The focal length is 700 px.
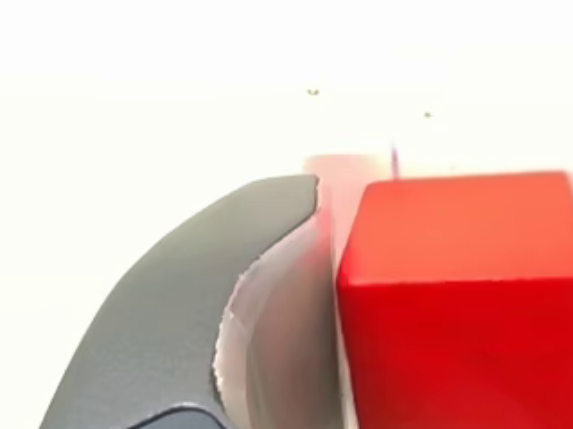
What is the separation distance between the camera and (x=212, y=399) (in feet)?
0.242

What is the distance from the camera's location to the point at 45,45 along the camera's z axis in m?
0.154

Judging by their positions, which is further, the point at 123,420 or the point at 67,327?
the point at 67,327

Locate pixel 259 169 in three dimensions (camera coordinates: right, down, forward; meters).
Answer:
(-0.006, -0.010, 0.154)

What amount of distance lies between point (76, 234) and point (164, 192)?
28 mm

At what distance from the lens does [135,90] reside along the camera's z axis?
0.153m

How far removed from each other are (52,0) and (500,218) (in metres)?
0.100

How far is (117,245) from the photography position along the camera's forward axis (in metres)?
0.172

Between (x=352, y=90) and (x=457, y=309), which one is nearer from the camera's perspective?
(x=457, y=309)

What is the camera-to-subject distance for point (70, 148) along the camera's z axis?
16.3 cm

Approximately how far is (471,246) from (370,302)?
19 mm

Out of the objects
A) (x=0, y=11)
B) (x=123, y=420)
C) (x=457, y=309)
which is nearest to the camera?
(x=123, y=420)

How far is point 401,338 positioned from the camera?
111 millimetres

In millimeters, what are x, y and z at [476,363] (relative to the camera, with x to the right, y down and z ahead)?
(31, 24, 110)

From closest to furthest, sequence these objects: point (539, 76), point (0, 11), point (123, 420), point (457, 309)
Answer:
point (123, 420), point (457, 309), point (539, 76), point (0, 11)

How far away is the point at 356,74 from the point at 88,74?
0.190 ft

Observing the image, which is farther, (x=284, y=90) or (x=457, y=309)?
(x=284, y=90)

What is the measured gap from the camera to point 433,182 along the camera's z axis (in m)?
0.138

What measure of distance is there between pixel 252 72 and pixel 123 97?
0.030 metres

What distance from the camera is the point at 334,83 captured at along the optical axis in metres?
0.141

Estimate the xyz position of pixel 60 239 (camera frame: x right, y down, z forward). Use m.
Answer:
(-0.056, 0.006, 0.176)

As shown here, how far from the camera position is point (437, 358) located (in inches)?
4.39
